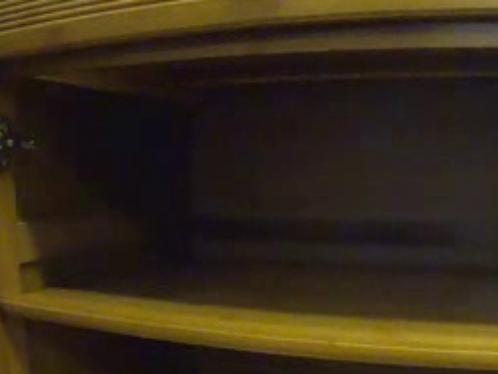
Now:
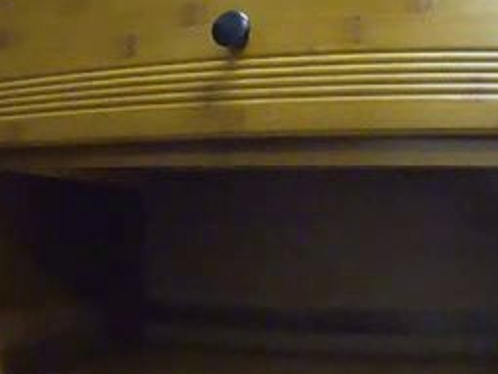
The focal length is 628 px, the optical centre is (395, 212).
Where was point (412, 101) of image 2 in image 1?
out of view
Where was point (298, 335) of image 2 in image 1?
[343, 250]
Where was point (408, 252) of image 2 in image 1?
[454, 166]
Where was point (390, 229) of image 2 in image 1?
[436, 142]
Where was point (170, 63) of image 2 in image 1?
out of view
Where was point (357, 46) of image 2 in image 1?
out of view
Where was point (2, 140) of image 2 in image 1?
[44, 44]
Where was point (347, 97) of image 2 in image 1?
out of view
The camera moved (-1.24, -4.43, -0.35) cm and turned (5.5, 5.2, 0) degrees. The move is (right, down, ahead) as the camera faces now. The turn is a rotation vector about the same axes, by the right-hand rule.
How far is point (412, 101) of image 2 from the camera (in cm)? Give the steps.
Match in image 1: out of view, so can't triangulate
Depth by eye ≈ 37.4 cm
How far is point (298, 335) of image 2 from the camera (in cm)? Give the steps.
Match in image 1: (343, 250)
Lens distortion: too large to triangulate
Depth by eye ≈ 71.1 cm
